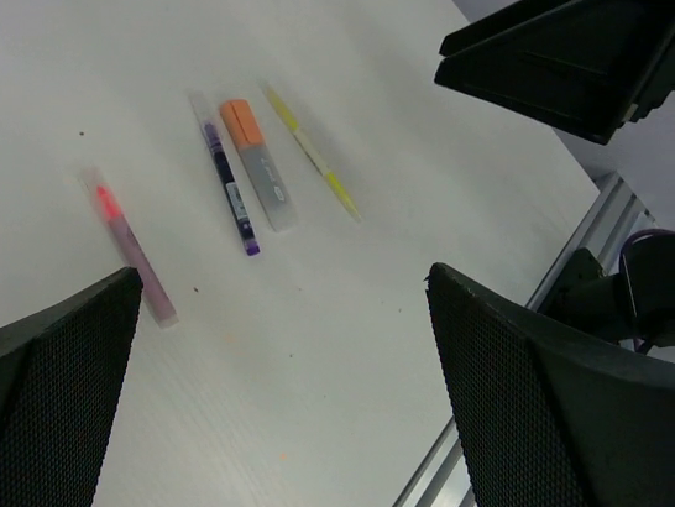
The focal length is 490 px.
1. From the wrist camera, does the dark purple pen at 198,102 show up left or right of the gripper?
left
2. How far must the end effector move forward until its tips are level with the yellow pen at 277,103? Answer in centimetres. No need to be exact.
28 cm
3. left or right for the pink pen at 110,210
left
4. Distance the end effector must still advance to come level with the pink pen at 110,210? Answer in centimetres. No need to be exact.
13 cm
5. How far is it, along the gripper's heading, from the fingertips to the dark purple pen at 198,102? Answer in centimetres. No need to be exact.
25 cm
